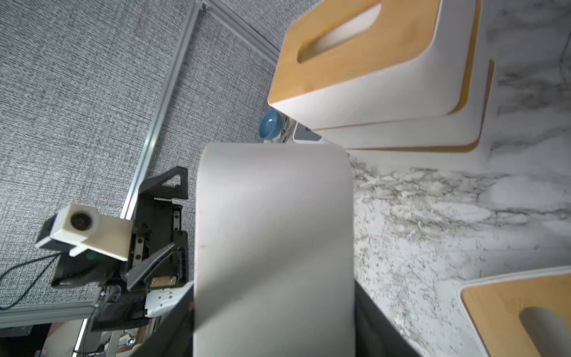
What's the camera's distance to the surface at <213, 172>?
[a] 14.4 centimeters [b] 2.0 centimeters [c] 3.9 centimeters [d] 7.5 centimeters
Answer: [d]
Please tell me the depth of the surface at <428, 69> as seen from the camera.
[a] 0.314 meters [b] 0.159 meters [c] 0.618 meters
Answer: [b]
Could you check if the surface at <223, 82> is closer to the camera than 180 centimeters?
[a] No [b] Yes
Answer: [b]
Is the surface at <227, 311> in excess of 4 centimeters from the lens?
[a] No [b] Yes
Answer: [b]
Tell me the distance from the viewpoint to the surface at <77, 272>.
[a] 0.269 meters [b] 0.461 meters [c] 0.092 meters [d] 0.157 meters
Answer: [a]
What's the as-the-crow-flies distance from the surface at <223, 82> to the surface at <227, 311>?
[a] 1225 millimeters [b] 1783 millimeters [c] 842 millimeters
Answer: [c]
